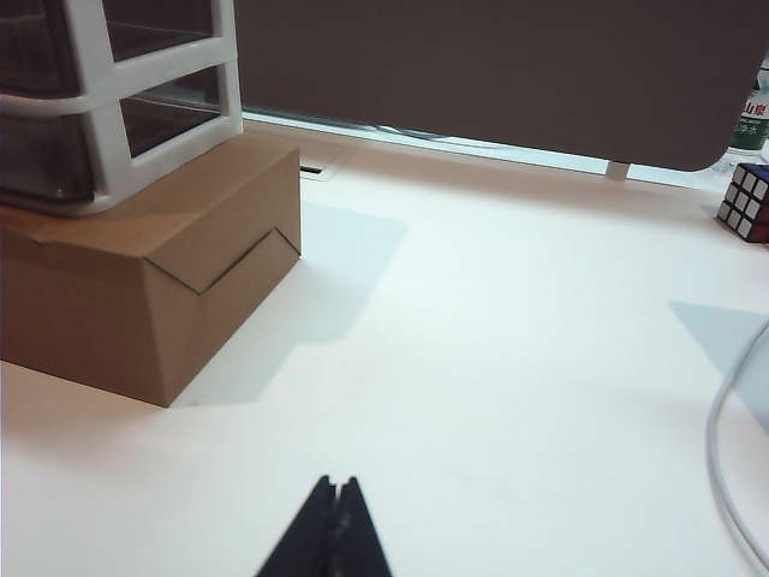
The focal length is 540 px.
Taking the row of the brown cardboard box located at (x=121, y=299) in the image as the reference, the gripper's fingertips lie below it.
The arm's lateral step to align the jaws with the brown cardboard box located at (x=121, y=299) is 116 millimeters to the left.
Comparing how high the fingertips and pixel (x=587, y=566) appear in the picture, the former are higher.
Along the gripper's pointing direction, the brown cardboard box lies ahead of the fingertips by 145 millimeters.
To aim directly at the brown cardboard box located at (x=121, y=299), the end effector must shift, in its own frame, down.
